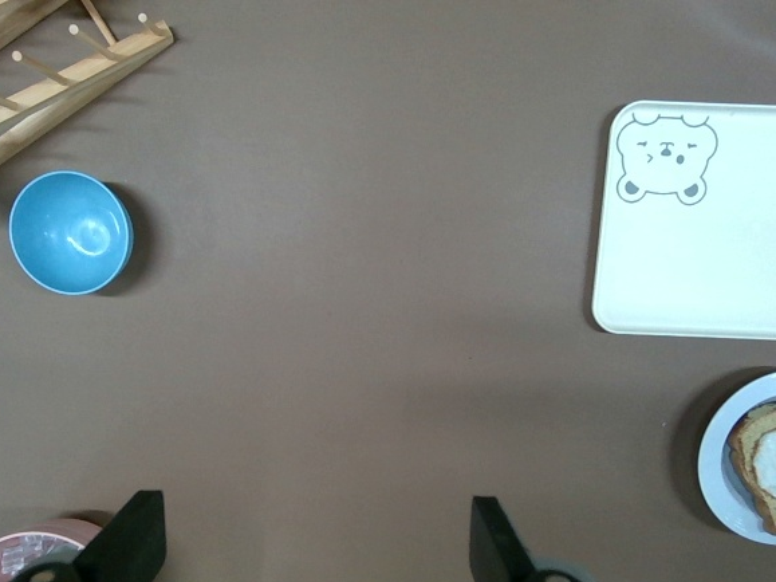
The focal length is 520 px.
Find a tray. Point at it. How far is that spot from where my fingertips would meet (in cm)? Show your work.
Where the fingertips would meet: pixel (318, 524), depth ≈ 16.4 cm
Tray: pixel (688, 217), depth ≈ 60.5 cm
Forward = object depth − fingertip depth = 60.5 − 16.4 = 44.1 cm
Right of the fingertips ≈ 40.6 cm
Down from the fingertips ≈ -19.1 cm
Straight-line distance = √(forward² + right² + down²) = √(44.1² + 40.6² + (-19.1)²) = 62.9 cm
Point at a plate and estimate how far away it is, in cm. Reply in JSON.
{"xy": [729, 499], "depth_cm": 62.4}
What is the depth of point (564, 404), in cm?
64.1
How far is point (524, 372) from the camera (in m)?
0.636
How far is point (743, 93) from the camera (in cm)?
58.7
